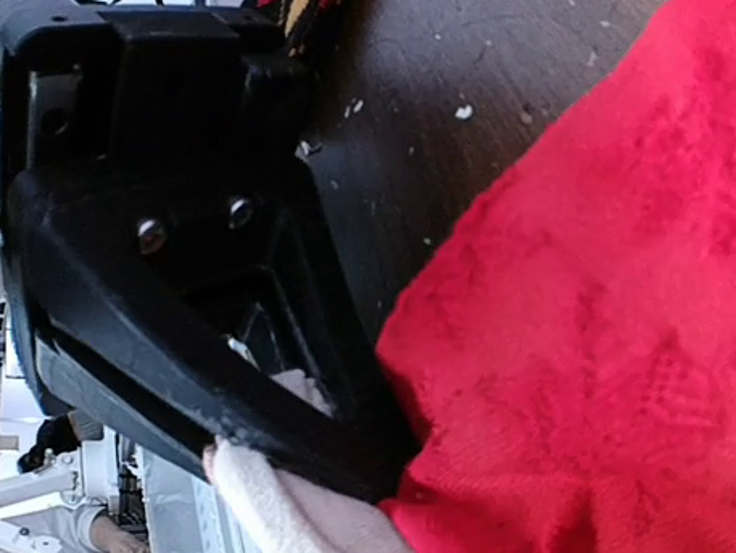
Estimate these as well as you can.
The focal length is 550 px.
Prompt: Need depth of the point at [274, 402] from the camera.
Response: ~3.3 inches

Prompt: Distance of the point at [182, 442] from the lens?
Response: ~3.7 inches

Prompt: Tell me if the point at [527, 31] is farther away than the point at [289, 331].
Response: no

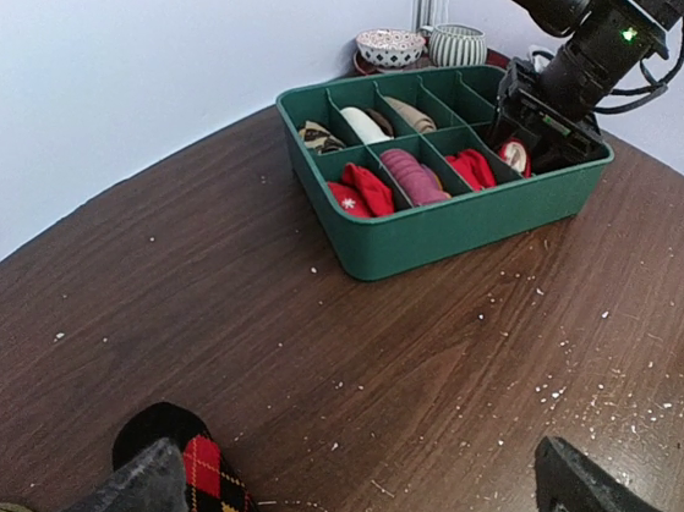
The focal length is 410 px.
Prompt: Need depth of the point at [149, 253] from the camera.
Response: ~15.3 inches

Prompt: Distance of the point at [442, 364] from the lens?
Response: ~11.9 inches

Prompt: Tell me if the point at [474, 185] is farther away than the point at [168, 364].
Response: yes

